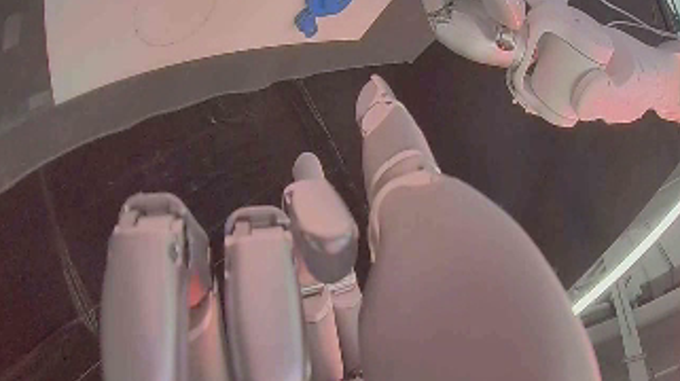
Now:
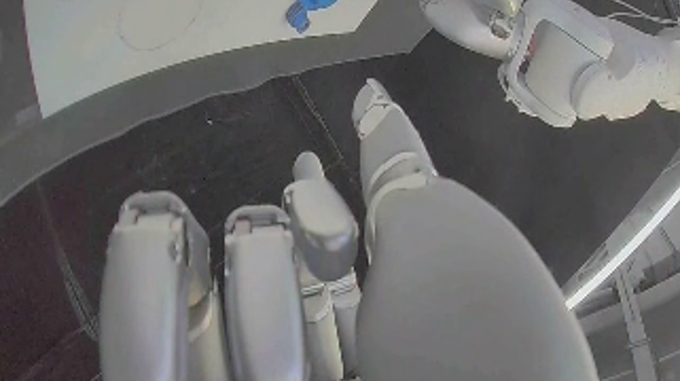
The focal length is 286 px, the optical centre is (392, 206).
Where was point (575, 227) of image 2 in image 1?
[572, 240]
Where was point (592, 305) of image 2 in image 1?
[588, 319]
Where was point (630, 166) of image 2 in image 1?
[628, 180]
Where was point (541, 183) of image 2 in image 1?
[540, 194]
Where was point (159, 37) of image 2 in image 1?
[174, 34]
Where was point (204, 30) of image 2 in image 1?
[216, 30]
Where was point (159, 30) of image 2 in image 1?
[174, 28]
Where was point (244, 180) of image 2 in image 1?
[246, 181]
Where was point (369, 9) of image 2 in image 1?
[375, 17]
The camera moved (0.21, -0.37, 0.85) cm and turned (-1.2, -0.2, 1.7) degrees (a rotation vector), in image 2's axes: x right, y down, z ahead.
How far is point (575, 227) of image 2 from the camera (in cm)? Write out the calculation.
In image 1: (572, 240)
Lens distortion: too large to triangulate
Depth ≈ 110.1 cm
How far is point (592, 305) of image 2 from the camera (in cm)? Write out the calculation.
In image 1: (588, 319)
Lens distortion: too large to triangulate
Depth ≈ 228.8 cm
